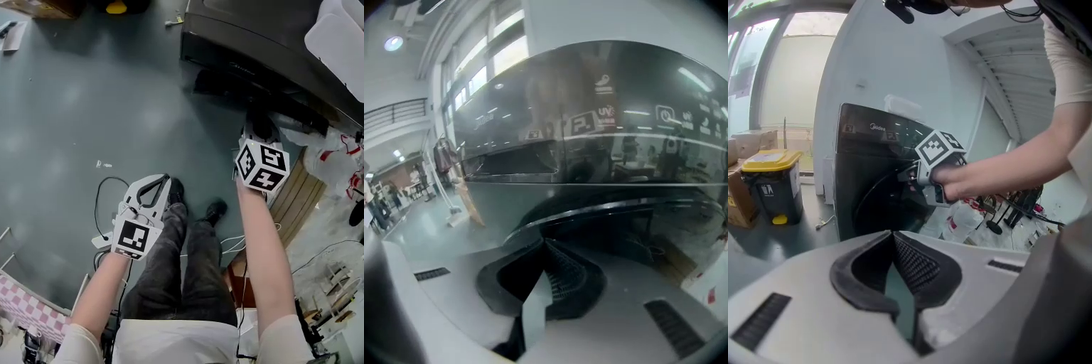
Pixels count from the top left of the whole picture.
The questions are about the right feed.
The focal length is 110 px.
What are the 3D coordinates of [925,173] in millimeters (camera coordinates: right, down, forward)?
(33, -18, 235)

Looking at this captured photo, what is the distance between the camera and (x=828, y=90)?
23.89 inches

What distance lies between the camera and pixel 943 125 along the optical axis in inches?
56.58

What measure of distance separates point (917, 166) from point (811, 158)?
4.857 feet

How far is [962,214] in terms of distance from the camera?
1037 millimetres

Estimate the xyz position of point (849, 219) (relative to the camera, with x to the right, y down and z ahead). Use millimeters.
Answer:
(-228, 147, 363)

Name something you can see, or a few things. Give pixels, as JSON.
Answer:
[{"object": "yellow-lidded bin", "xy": [772, 187]}]

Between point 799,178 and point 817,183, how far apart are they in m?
0.28

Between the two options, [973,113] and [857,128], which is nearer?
[857,128]

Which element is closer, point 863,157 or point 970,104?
point 863,157

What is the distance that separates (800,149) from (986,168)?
164.8cm

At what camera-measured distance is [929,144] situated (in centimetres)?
22.1

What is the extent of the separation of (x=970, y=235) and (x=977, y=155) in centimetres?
202.9

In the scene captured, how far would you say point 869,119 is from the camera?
250mm

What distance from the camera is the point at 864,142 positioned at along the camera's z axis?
0.27m

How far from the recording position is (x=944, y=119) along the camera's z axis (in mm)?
1406

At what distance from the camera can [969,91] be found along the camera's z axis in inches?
55.40

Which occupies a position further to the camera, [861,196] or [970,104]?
[970,104]
